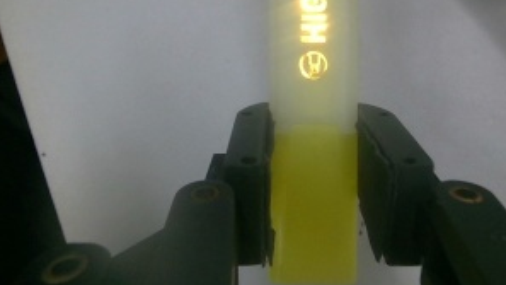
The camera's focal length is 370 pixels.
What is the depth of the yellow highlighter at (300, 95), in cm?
8.3
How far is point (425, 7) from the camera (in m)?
0.147
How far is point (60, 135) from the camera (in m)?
0.161
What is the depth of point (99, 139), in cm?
15.8
